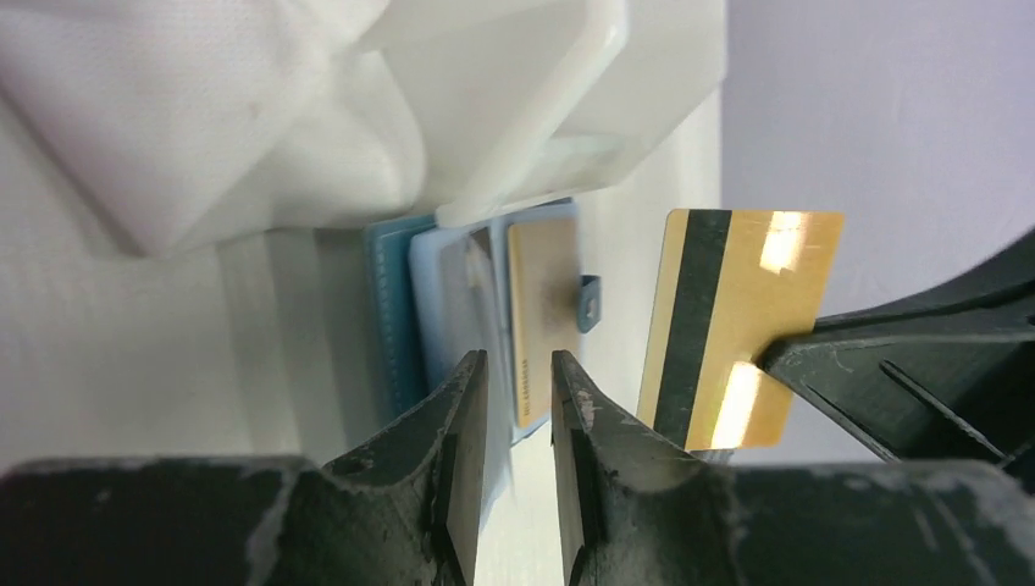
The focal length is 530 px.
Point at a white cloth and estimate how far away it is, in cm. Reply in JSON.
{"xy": [210, 109], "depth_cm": 10.2}
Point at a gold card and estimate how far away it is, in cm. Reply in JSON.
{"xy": [745, 259], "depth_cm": 15.2}
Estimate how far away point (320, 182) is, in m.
0.13
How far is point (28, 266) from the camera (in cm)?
9.1
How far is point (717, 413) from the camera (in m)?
0.17
